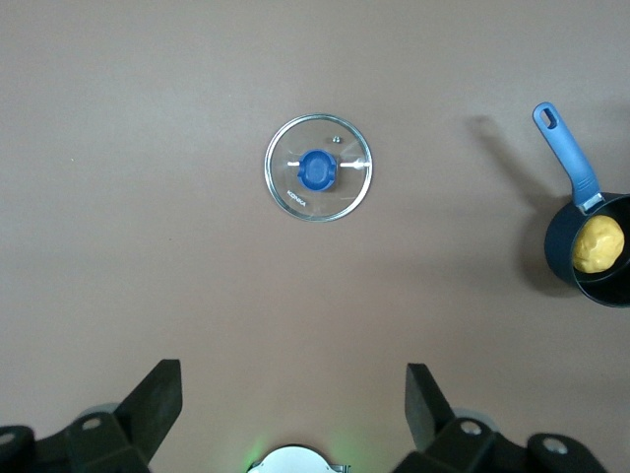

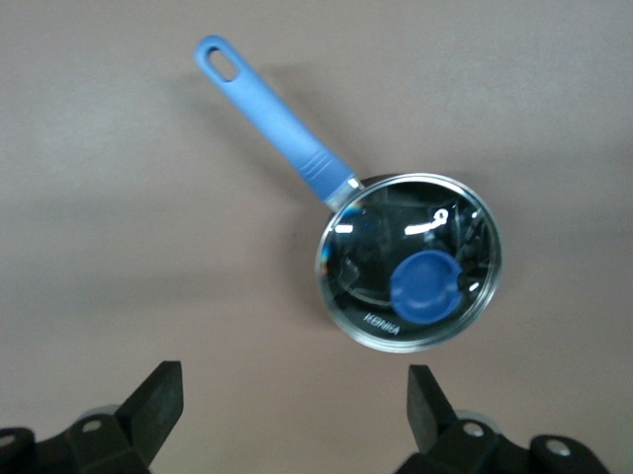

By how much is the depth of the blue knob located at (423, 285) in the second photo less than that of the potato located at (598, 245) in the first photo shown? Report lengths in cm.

25.8 cm.

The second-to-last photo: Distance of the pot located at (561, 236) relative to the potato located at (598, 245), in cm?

5.1 cm.

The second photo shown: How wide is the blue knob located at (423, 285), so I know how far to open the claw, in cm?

5.4 cm.

